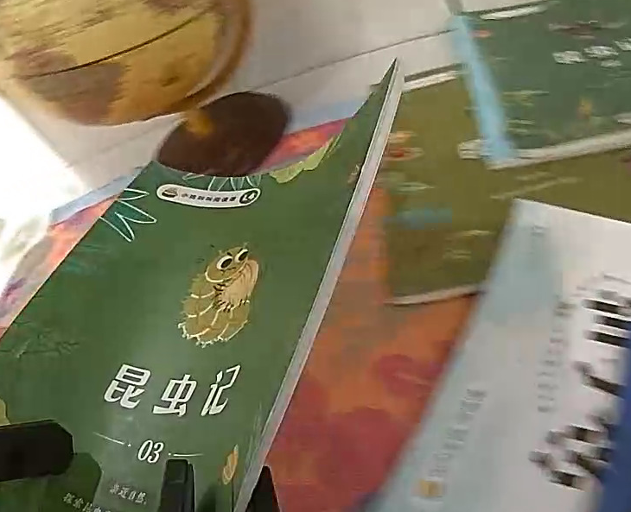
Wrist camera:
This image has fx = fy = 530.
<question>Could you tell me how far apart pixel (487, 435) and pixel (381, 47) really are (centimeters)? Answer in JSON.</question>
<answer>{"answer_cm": 38.7}</answer>
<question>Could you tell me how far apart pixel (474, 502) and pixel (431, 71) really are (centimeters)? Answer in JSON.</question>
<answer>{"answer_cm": 32.3}</answer>
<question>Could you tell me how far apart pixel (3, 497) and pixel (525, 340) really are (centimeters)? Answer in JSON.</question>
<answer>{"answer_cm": 21.5}</answer>
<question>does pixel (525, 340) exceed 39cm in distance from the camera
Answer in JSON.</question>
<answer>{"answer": false}</answer>
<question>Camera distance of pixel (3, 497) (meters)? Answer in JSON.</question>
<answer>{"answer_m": 0.148}</answer>
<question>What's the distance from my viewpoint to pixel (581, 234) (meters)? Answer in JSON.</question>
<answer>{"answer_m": 0.231}</answer>
